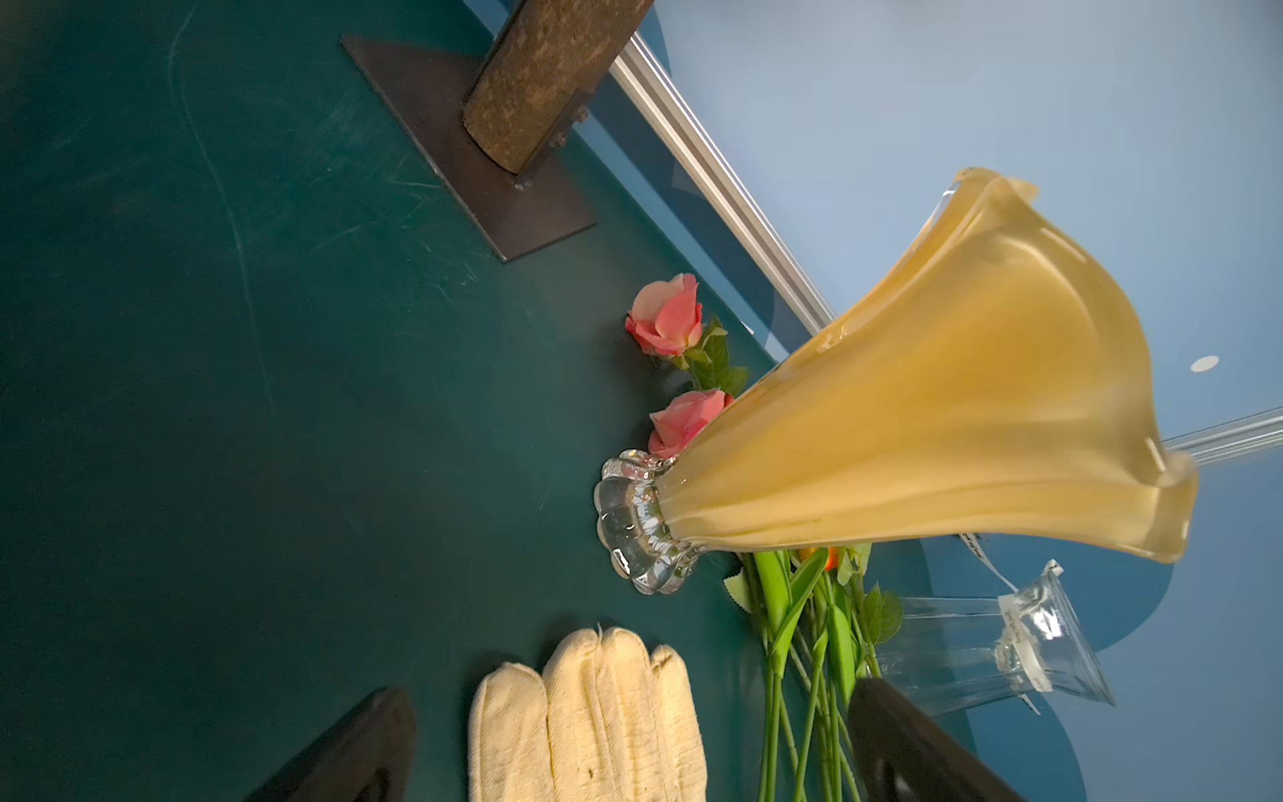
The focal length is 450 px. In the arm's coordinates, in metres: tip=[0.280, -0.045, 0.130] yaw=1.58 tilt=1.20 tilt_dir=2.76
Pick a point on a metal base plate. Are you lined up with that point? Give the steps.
Metal base plate: at (421, 81)
Spot straight below the gripper: (409, 706)
Gap right in the image ≈ -0.080 m, ignoring height (the point only appears right of the landing spot because of the viewpoint)
Gap up in the image ≈ 0.314 m
Image right, in the arm's axes = (cos(yaw), sin(yaw)) = (cos(1.58), sin(1.58)) = (-0.009, 1.000)
Image up, in the arm's axes = (-sin(yaw), cos(yaw)) = (-1.000, -0.009)
Move = gap right × image right + gap up × image up = -0.080 × (-0.009, 1.000) + 0.314 × (-1.000, -0.009) = (-0.313, -0.083) m
New position = tip + move = (0.280, -0.045) + (-0.313, -0.083) = (-0.033, -0.128) m
Length of the move = √((-0.313)² + (-0.083)²) = 0.324 m
Lined up (within 0.02 m)? 0.324 ≥ 0.02, so no
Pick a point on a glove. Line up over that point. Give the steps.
Glove: at (585, 733)
Spot straight below the gripper: (409, 706)
Gap right in the image ≈ 0.076 m
Gap up in the image ≈ -0.008 m
Image right, in the arm's axes = (cos(yaw), sin(yaw)) = (cos(1.58), sin(1.58)) = (-0.009, 1.000)
Image up, in the arm's axes = (-sin(yaw), cos(yaw)) = (-1.000, -0.009)
Move = gap right × image right + gap up × image up = 0.076 × (-0.009, 1.000) + (-0.008) × (-1.000, -0.009) = (0.007, 0.076) m
New position = tip + move = (0.280, -0.045) + (0.007, 0.076) = (0.287, 0.031) m
Length of the move = √(0.007² + 0.076²) = 0.076 m
Lined up already (within 0.02 m)? 0.076 ≥ 0.02, so no
